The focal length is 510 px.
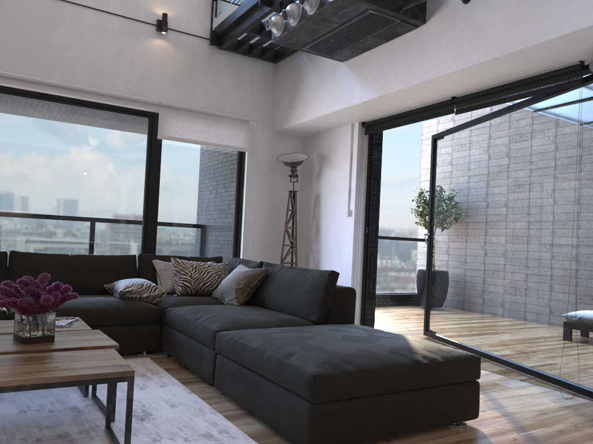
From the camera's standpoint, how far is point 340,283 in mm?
5028

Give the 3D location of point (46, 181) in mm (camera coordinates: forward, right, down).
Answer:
(4498, -2189, -427)

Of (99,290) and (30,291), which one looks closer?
(30,291)

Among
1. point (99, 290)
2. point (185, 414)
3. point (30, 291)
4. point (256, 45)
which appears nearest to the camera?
point (30, 291)

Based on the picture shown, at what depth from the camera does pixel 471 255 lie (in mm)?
4510

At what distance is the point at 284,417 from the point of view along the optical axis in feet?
7.18

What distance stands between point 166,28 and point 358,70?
1.91m

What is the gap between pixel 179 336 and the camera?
3.39m

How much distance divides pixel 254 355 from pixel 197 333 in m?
0.76

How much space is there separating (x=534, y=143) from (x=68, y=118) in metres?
3.90

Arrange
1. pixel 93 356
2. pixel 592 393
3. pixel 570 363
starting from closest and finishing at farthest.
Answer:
1. pixel 93 356
2. pixel 592 393
3. pixel 570 363

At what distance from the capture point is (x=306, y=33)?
3931mm

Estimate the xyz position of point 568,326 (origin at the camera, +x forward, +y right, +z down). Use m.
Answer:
(3.40, 1.80, 0.64)

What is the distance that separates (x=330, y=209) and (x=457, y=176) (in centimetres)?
128

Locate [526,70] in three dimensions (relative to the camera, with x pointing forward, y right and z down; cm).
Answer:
(335, 150, -104)

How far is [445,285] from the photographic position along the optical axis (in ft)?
16.1

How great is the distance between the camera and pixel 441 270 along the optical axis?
16.3 feet

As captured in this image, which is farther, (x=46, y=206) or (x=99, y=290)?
(x=46, y=206)

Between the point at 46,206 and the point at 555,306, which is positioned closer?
the point at 555,306

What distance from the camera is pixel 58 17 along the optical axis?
446 centimetres

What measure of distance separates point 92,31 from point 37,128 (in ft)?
3.29

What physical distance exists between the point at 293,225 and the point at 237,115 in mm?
1285

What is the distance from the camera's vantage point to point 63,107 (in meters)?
4.57
